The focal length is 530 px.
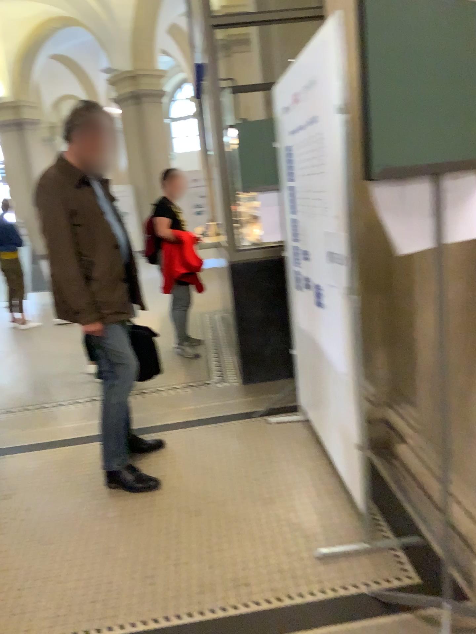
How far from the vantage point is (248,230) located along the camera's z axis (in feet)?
12.1

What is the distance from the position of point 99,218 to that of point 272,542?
171cm

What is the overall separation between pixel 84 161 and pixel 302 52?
1151mm

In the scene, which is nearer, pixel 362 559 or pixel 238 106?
pixel 362 559

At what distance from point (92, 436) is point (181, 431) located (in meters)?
0.59

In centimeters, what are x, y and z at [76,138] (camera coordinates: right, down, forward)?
(-79, -86, 257)

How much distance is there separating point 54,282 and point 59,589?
4.41ft

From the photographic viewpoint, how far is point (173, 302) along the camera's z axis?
15.9 ft

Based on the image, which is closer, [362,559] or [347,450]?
[362,559]

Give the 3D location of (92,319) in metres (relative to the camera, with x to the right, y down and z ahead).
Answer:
(-0.74, 0.02, 2.66)

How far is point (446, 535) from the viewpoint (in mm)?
1956

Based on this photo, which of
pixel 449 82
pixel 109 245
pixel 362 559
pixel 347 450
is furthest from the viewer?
pixel 109 245

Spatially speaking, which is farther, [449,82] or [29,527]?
[29,527]

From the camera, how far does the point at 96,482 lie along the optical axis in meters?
2.81

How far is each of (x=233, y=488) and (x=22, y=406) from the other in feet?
7.24

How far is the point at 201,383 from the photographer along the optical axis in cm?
416

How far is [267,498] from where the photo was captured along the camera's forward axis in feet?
8.20

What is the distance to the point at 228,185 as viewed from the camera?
364 centimetres

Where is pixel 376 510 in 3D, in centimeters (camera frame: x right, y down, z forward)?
(61, 87, 234)

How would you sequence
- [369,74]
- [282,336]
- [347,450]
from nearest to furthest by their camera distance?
1. [369,74]
2. [347,450]
3. [282,336]

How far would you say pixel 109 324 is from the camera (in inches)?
107

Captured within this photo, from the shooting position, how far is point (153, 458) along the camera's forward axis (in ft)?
9.80

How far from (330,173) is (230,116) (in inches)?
69.3
